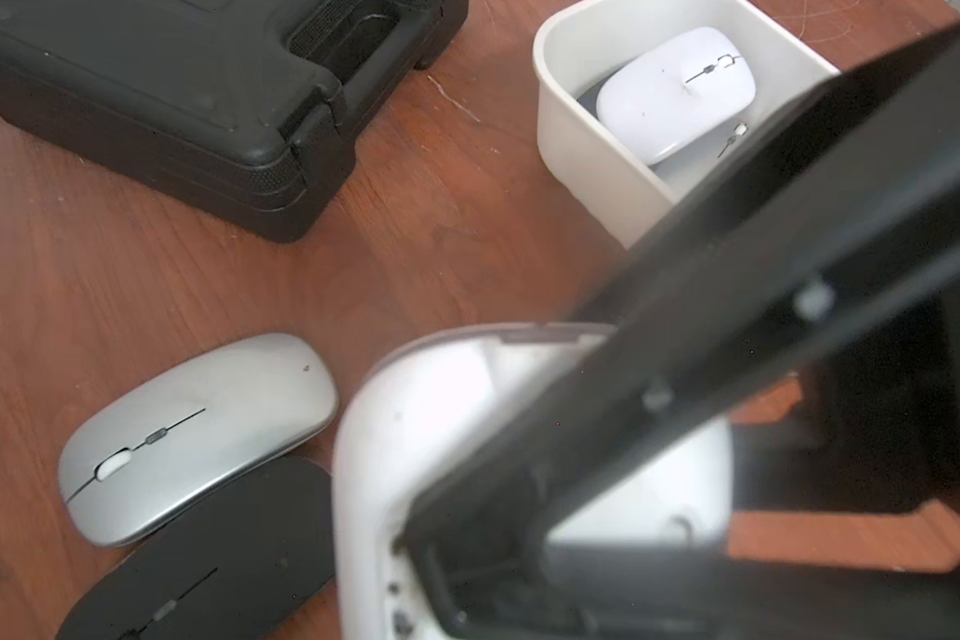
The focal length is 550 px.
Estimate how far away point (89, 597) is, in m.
0.203
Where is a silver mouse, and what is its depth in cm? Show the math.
Position in the image: (247, 399)
Opposite edges: (159, 375), (221, 482)
Apparent span = sqrt((221 - 159)**2 + (482 - 375)**2) = 124 px
Physical span ~ 5.4 cm
Depth = focal length * physical span / apparent span = 550 * 5.4 / 124 = 24.0 cm
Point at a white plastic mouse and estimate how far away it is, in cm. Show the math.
Position in the image: (689, 86)
Opposite edges: (648, 51), (700, 136)
Apparent span = sqrt((700 - 648)**2 + (136 - 51)**2) = 100 px
Physical span ~ 6.0 cm
Depth = focal length * physical span / apparent span = 550 * 6.0 / 100 = 33.0 cm
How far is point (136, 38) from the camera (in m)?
0.267
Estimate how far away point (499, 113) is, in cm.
37.2
